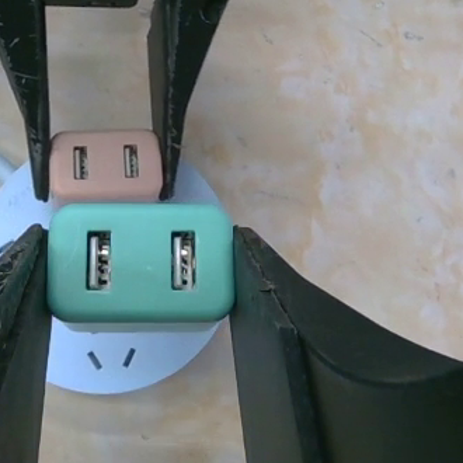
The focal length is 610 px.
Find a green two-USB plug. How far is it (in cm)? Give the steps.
Location: (138, 258)
Edge pixels: (48, 263), (232, 263)
Apparent size = 232 − 48 = 184 px
Actual size ≈ 3.9 cm
Distance from the camera = focal length × actual size / apparent size = 610 × 3.9 / 184 = 12.9 cm
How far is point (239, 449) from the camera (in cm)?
26.1
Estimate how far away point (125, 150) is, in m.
0.220
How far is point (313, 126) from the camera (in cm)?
31.0
